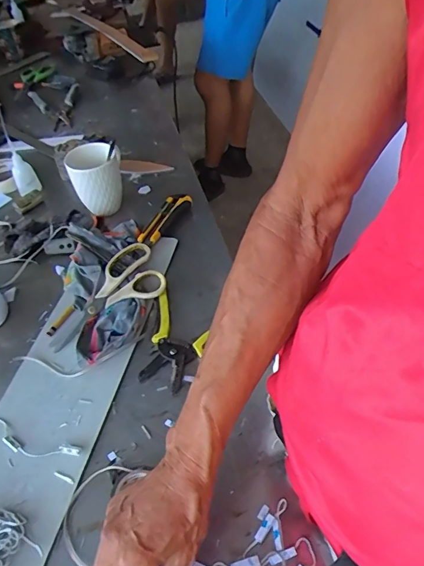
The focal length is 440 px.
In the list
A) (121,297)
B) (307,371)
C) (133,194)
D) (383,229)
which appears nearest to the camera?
(383,229)

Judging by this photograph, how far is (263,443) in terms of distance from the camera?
47.4cm

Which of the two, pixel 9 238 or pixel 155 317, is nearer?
pixel 155 317

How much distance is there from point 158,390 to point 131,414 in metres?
0.043

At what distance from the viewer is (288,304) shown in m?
0.377

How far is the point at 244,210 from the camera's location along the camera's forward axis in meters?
2.129

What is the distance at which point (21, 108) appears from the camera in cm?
107.9

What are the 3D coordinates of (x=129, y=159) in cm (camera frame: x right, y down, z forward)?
(-16.2, -24.3, 87.2)

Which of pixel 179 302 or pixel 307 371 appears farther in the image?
pixel 179 302

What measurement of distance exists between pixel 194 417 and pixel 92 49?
4.003ft

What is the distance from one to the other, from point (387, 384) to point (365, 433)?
0.106 ft

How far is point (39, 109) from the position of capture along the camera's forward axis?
1067 millimetres

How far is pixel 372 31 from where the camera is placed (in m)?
0.250

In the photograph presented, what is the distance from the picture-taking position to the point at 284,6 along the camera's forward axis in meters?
2.074

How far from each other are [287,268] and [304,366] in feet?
0.311

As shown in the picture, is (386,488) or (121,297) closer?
(386,488)

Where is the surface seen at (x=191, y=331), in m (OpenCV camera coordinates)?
(-0.027, 0.064, 0.578)

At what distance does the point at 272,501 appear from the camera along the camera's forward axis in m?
0.433

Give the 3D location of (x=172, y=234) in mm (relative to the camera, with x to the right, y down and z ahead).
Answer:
(-64, -78, 716)

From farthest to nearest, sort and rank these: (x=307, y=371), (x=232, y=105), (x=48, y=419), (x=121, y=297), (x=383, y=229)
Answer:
1. (x=232, y=105)
2. (x=121, y=297)
3. (x=48, y=419)
4. (x=307, y=371)
5. (x=383, y=229)

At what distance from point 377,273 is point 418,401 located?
0.244 ft

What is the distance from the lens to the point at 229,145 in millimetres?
2087

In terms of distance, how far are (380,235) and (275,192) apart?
151mm
